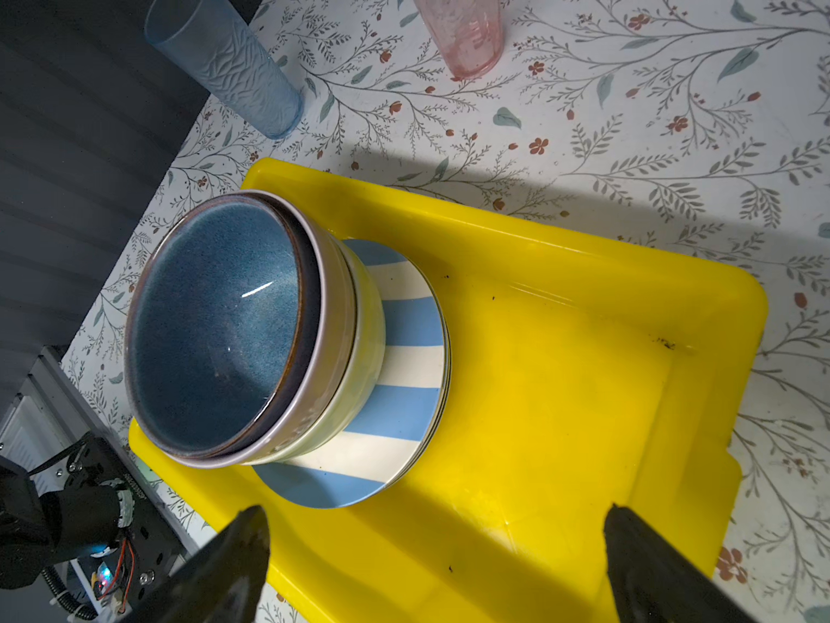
Does the blue bowl @ (224, 316) lie left or right of the jaws?
A. left
B. right
Answer: A. left
Does the blue tumbler @ (202, 35) lie left or right of the jaws?
A. right
B. left
Answer: B. left
Does the pink tumbler @ (463, 23) lie left or right of the jaws?
A. left
B. right
Answer: B. right
Does the striped plate @ (351, 468) lie left or right of the jaws?
A. left
B. right
Answer: A. left
How far does the TCP still need to travel forward to reach the level of the blue tumbler @ (202, 35)?
A. 35.3 centimetres
B. 68.8 centimetres
Answer: A. 35.3 centimetres
In image space from the wrist cam, does the gripper go up or down toward the pink tumbler @ (463, 23)?
A. down
B. up
Answer: B. up
